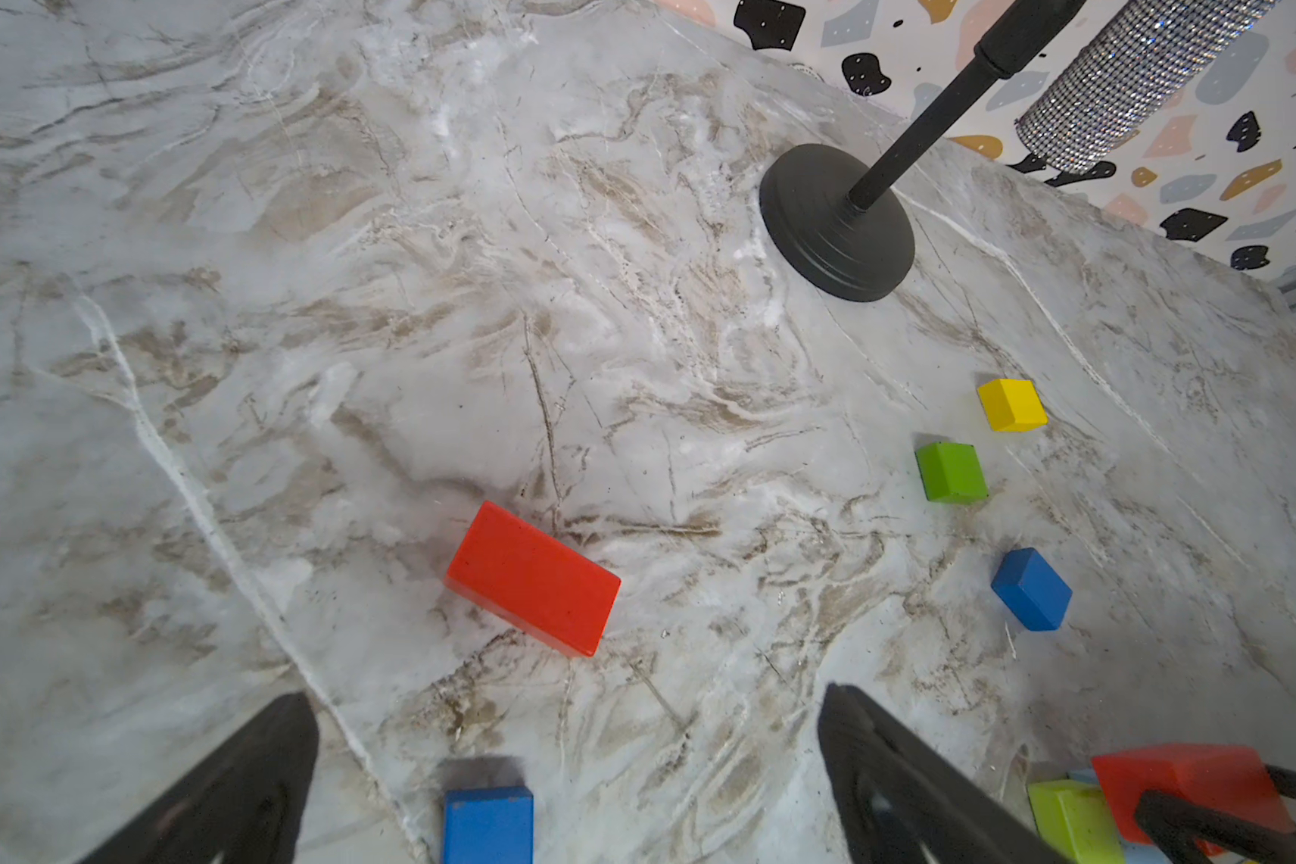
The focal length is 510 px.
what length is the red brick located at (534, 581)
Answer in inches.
2.4 in
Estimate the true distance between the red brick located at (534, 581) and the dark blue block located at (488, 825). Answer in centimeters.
7.5 cm
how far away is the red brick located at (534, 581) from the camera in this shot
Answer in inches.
7.4 in
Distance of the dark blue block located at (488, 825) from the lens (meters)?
0.172 m
